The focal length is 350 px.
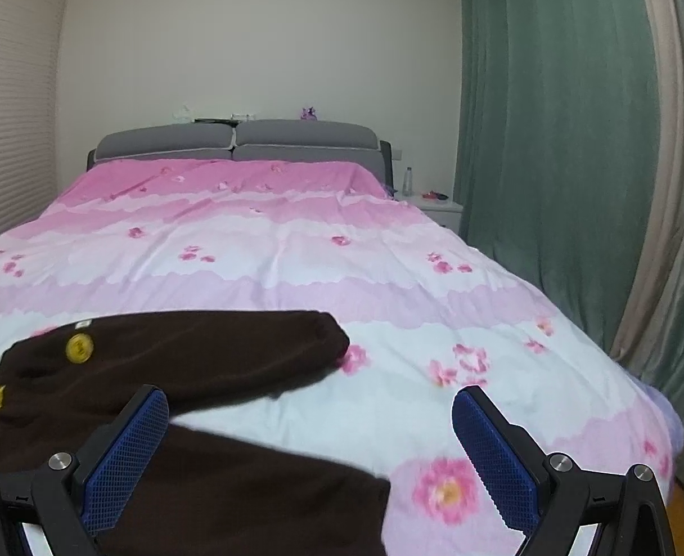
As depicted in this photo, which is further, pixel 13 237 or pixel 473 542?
pixel 13 237

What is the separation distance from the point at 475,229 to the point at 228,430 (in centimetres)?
204.1

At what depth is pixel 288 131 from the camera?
6.302ft

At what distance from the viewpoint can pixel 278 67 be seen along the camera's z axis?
1919 mm

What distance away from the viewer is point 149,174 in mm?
1376

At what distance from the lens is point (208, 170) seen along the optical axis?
1.46 m

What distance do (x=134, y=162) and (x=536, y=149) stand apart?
2.04 m

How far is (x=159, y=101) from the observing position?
1.82 meters

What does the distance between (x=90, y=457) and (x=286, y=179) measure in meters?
1.51

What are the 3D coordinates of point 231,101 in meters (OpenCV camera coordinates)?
(-0.689, -1.145, 1.944)

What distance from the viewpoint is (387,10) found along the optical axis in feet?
6.04

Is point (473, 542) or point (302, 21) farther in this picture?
point (302, 21)

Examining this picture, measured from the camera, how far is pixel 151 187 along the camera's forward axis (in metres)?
1.30

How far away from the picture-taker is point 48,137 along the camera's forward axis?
159.2 centimetres

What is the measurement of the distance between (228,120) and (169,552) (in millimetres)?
2144

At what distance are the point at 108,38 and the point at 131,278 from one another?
2.19 meters

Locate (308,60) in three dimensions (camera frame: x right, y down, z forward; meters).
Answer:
(-0.187, -1.419, 1.932)

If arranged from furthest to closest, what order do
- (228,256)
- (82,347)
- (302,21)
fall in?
(302,21) → (228,256) → (82,347)

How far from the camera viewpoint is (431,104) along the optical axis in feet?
7.12

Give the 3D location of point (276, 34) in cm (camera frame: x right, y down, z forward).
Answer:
(-38.6, -159.5, 182.1)

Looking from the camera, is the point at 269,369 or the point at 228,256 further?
the point at 228,256

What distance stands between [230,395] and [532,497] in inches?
15.20

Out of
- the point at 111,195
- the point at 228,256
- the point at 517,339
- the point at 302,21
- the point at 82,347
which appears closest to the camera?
the point at 82,347
